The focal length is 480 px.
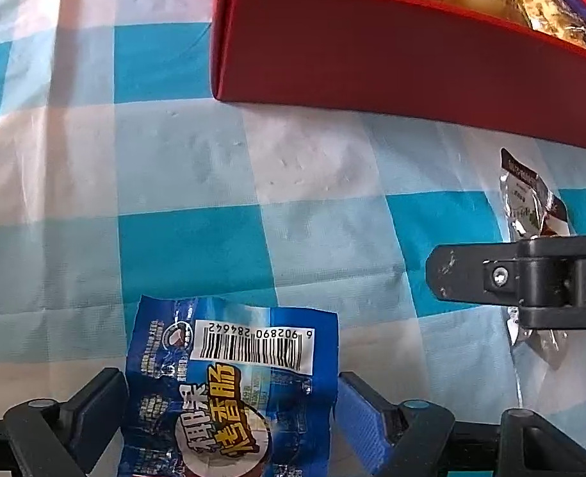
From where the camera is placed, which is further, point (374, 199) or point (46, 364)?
point (374, 199)

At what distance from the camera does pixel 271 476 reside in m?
0.126

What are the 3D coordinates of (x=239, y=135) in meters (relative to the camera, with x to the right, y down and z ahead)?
(-0.022, -0.043, 0.197)

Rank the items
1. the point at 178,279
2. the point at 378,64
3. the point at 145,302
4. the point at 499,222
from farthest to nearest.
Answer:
the point at 499,222, the point at 378,64, the point at 178,279, the point at 145,302

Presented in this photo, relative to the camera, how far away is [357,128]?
0.213m

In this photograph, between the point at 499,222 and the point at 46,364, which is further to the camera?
the point at 499,222

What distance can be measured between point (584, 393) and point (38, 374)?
0.233 meters

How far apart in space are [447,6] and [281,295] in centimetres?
12.9

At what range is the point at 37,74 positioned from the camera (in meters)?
0.188

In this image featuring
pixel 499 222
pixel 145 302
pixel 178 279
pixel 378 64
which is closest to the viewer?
pixel 145 302

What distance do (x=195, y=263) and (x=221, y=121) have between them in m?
0.065

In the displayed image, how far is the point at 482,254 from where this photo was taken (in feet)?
0.478

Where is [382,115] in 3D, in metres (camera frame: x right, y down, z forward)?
(0.043, -0.058, 0.220)

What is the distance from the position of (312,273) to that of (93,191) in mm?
89

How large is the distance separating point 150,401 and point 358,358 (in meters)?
0.077

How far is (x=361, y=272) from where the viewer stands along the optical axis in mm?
184

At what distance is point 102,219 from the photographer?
169 millimetres

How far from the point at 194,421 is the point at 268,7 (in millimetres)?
140

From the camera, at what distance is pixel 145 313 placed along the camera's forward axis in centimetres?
13.9

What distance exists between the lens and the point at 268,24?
16.5 cm

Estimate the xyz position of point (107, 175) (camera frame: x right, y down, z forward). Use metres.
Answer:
(-0.071, -0.025, 0.176)

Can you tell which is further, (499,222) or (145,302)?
(499,222)
